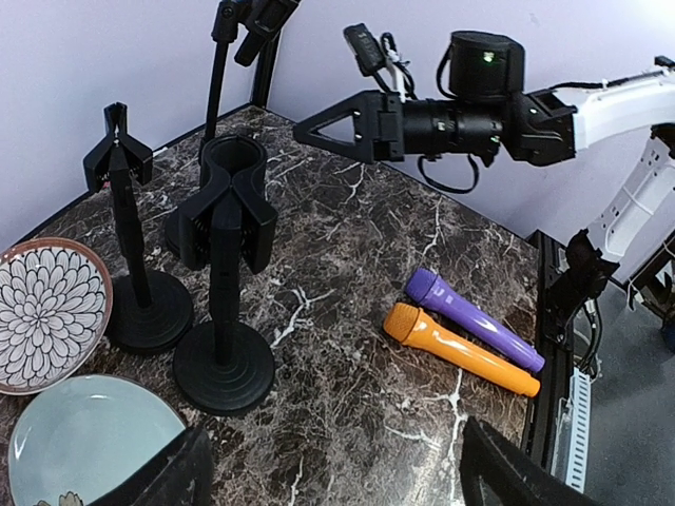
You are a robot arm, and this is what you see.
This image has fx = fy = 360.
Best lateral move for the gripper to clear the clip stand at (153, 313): right.
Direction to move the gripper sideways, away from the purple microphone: left.
